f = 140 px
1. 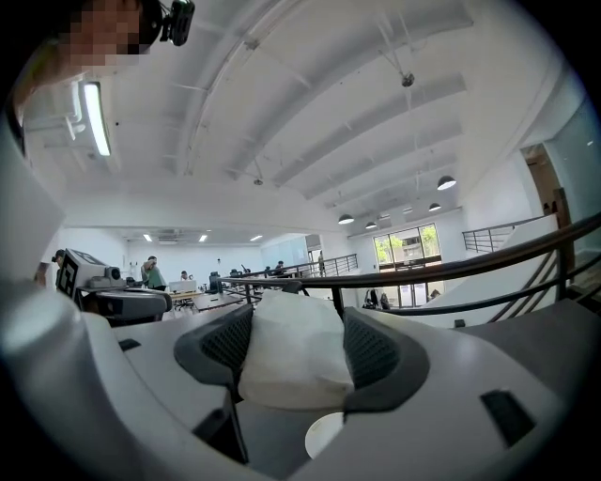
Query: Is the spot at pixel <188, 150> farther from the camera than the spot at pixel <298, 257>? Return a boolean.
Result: false
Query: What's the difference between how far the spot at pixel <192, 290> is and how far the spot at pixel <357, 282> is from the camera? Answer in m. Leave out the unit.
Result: 2.04
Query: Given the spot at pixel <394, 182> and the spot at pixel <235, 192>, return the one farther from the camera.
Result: spot at pixel <394, 182>
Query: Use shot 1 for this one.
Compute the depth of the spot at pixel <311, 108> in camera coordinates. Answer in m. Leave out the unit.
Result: 2.22
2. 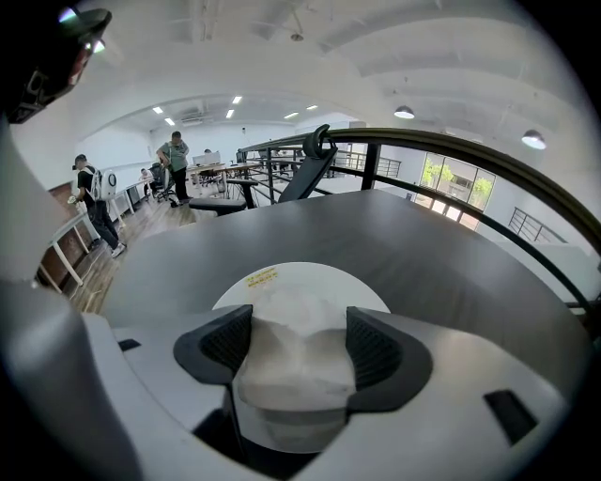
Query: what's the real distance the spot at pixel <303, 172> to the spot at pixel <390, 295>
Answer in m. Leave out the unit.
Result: 0.79
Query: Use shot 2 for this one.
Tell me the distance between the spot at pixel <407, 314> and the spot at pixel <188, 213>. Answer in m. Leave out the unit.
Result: 2.98
